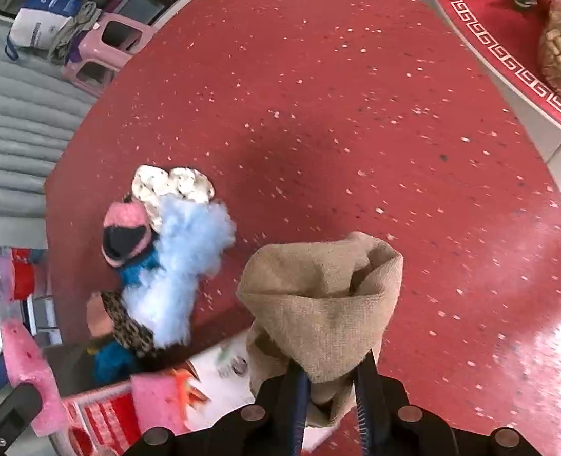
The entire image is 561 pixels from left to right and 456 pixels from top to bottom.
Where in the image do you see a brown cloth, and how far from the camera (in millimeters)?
(322,300), 100 millimeters

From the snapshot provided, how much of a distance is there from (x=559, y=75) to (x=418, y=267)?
36.2cm

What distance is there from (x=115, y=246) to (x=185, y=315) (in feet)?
0.301

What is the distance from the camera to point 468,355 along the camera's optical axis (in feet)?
0.577

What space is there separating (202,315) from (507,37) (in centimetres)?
57.3

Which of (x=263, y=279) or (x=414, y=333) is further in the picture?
(x=414, y=333)

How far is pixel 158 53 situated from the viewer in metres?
0.413

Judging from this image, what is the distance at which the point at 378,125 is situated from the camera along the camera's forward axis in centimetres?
23.0

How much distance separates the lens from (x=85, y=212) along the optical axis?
18.21 inches

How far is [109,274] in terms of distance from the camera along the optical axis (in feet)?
1.315

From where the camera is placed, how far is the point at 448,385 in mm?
179

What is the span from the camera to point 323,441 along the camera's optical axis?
0.222 metres

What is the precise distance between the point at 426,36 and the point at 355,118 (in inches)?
4.05

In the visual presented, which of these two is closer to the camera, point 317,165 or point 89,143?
point 317,165

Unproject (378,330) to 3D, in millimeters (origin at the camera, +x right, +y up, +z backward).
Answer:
(32, -33, -96)

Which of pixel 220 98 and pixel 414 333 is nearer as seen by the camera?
pixel 414 333

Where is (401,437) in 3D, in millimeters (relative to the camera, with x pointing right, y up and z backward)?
(29, -53, -63)

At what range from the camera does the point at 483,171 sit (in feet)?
0.608
